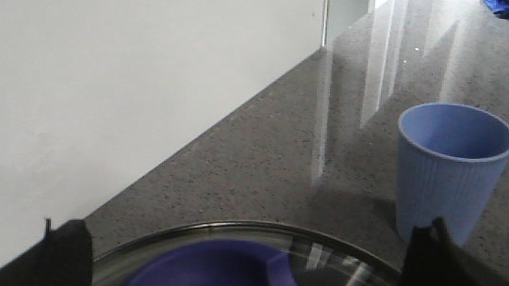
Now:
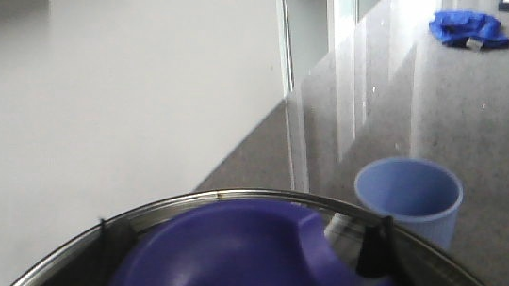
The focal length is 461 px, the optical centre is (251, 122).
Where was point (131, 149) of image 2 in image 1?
[163, 63]
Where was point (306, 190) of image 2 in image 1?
[336, 135]
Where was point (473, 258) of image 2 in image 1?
out of view
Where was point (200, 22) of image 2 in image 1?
out of view
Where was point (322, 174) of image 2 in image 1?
[355, 122]
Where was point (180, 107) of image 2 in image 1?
[217, 31]
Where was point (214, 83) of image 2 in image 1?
[254, 13]
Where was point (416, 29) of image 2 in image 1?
out of view
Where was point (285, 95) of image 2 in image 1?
[321, 45]
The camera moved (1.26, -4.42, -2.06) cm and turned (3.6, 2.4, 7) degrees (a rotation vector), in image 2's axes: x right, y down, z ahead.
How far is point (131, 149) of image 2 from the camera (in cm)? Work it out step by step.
Match in image 1: (163, 63)
Lens distortion: small
With the camera's turn undone = (163, 63) rotated by (-3.6, -2.4, -7) degrees = (139, 104)
Shift in y = 104 - 149 = -45 px
Pixels from centre = 104 - 122 = -18 px
Depth = (focal length × move down - pixels from centre × move ahead) / shift = (461 × (-4.42) - (-18) × (-2.06)) / (-45) = (-2037.62 - 37.08) / (-45) = -2074.7 / (-45) = 46.1 cm
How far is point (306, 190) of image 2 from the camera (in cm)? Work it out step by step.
Match in image 1: (336, 135)
Lens distortion: small
With the camera's turn undone = (336, 135) rotated by (-3.6, -2.4, -7) degrees = (319, 155)
Shift in y = 155 - 190 = -35 px
Pixels from centre = 155 - 122 = 33 px
Depth = (focal length × move down - pixels from centre × move ahead) / shift = (461 × (-4.42) - 33 × (-2.06)) / (-35) = (-2037.62 - (-67.98)) / (-35) = -1969.64 / (-35) = 56.3 cm
